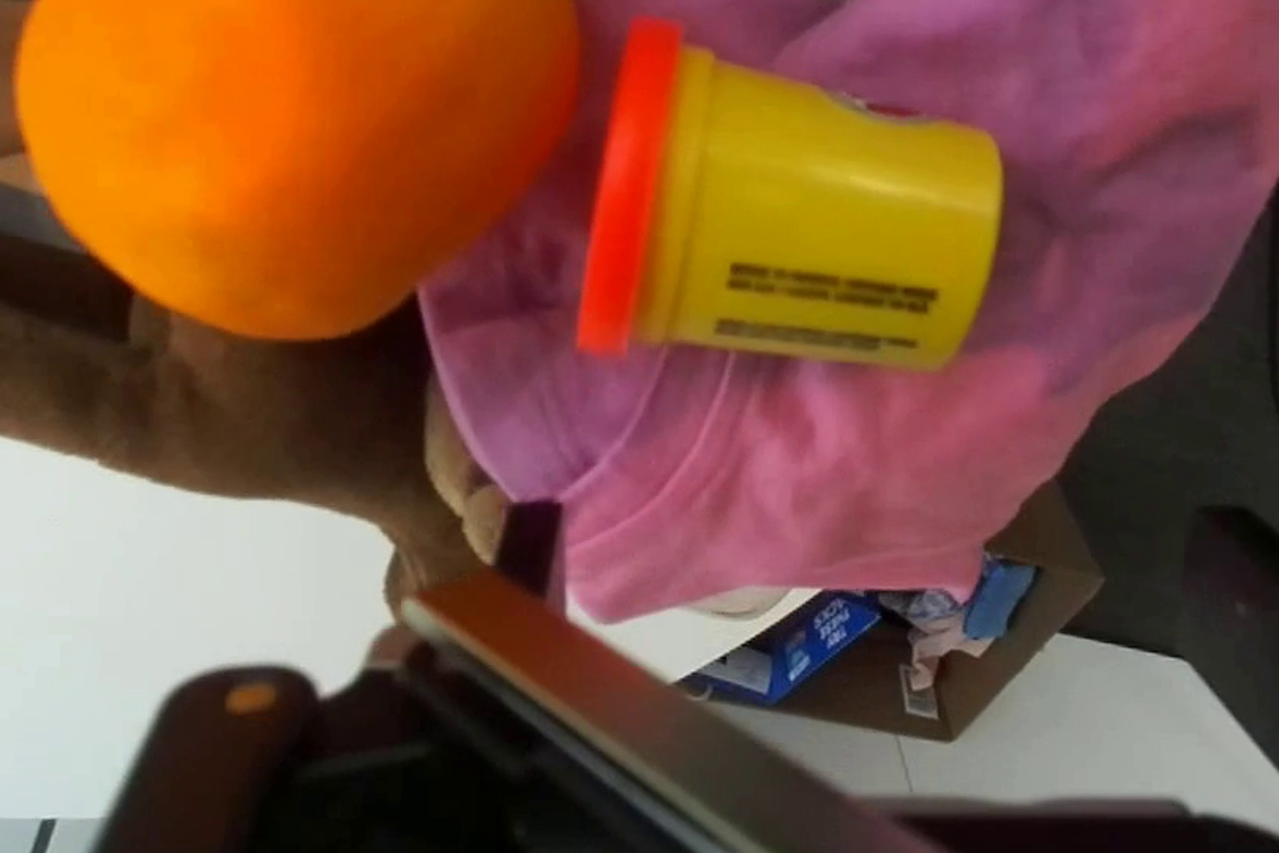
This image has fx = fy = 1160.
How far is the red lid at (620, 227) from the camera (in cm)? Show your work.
Physical span ~ 4.7 cm
Edge pixels: (598, 351), (658, 19)
Span in pixels = sqrt((658 - 598)**2 + (351 - 19)**2) = 337 px
Distance = focal length * physical span / span in pixels = 1160 * 4.7 / 337 = 16.2 cm
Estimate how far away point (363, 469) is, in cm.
24.0
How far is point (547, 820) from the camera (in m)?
0.094
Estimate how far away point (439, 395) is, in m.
0.237
